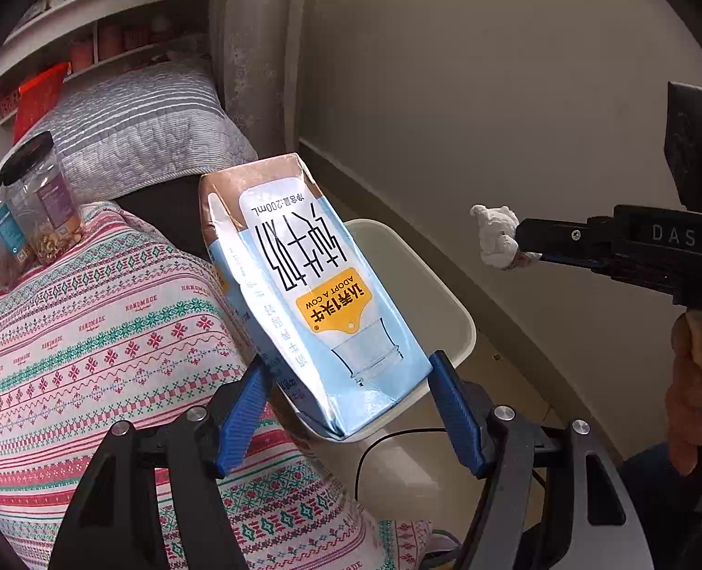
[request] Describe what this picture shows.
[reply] A gripper holds a milk carton above a white bin beside a surface covered with a patterned cloth, while another gripper at the right holds something white and crumpled.
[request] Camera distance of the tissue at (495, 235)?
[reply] The tissue at (495, 235) has a depth from the camera of 0.144 meters.
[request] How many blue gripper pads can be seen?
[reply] Two pads
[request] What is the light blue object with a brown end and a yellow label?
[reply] It is a carton of milk.
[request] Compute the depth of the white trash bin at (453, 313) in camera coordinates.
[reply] The estimated depth of the white trash bin at (453, 313) from the camera is 0.327 meters.
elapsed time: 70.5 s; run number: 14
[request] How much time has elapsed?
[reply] The elapsed time is 70.5 s.
